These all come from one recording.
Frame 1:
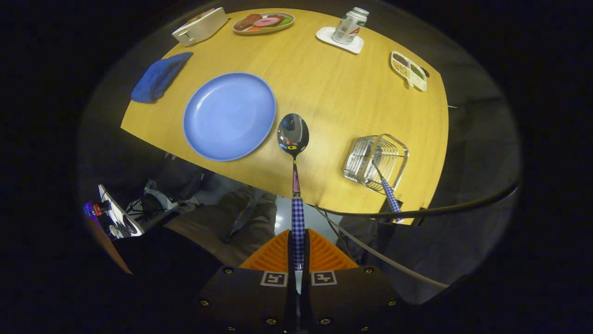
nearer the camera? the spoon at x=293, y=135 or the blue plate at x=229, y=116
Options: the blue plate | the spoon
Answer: the spoon
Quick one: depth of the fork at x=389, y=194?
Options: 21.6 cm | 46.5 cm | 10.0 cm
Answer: 21.6 cm
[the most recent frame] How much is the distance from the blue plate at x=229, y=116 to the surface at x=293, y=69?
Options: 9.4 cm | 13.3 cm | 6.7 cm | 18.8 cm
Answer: 18.8 cm
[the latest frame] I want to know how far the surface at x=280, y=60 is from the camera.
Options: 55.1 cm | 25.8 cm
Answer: 25.8 cm
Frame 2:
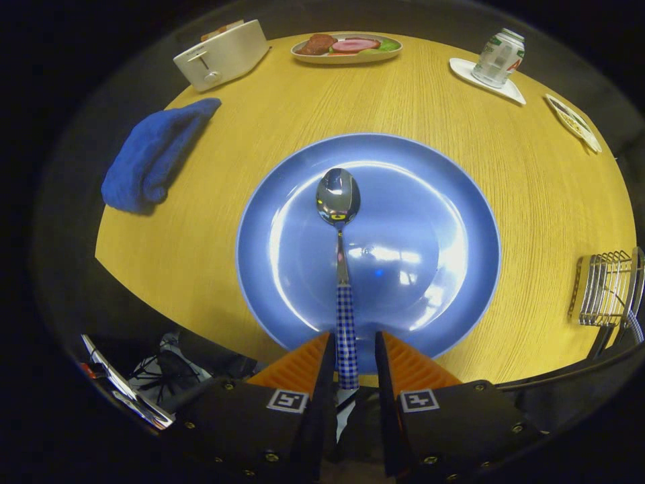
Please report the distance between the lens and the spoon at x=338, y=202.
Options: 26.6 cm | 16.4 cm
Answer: 16.4 cm
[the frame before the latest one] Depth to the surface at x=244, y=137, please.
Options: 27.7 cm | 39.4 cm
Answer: 27.7 cm
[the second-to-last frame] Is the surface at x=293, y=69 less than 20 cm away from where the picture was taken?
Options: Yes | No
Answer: No
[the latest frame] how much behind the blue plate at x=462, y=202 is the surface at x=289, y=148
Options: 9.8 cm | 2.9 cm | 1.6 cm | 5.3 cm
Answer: 5.3 cm
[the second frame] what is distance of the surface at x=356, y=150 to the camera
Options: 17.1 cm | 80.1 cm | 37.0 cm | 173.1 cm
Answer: 17.1 cm
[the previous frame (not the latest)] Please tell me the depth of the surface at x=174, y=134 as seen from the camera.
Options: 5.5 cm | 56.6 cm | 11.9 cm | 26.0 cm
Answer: 26.0 cm
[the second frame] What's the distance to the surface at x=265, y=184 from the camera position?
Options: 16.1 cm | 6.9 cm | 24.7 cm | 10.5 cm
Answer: 16.1 cm
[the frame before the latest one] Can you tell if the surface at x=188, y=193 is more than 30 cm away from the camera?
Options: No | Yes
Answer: Yes
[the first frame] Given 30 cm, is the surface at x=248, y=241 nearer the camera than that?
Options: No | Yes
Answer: No
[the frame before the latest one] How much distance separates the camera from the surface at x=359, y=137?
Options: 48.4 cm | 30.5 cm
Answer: 30.5 cm
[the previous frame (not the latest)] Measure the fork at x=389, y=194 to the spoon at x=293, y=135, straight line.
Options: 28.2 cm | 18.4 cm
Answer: 18.4 cm
